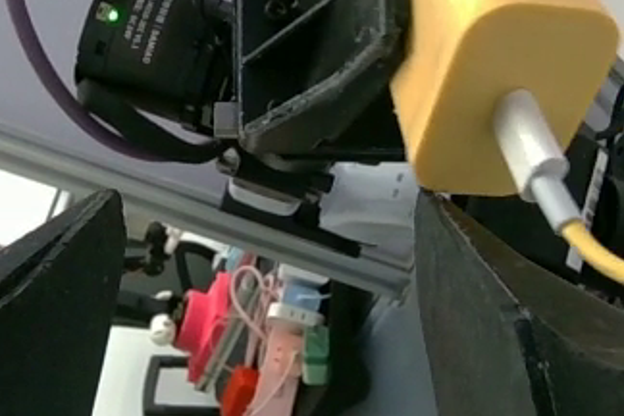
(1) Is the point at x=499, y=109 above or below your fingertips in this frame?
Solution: above
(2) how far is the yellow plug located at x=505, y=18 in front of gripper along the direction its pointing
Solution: 0.7 cm
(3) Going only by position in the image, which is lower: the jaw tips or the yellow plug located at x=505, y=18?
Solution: the jaw tips
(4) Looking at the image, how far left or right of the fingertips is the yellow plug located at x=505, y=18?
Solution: right: 3.9 cm
